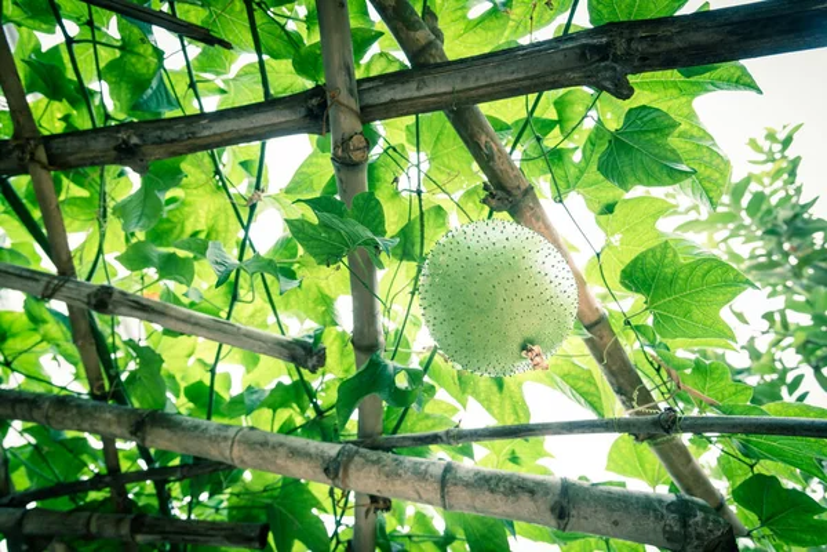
Is the width of the spiky green fruit near (496,296) above 20 centimeters?
A: Yes B: No
B
Find the distance between the large green leaf near (684,291) and the camera.
A: 30 centimeters B: 93 centimeters C: 44 centimeters D: 64 centimeters
D
Can you tell how far the spiky green fruit near (496,296) is from the camera?
A: 177 centimeters B: 323 centimeters C: 53 centimeters D: 97 centimeters
C
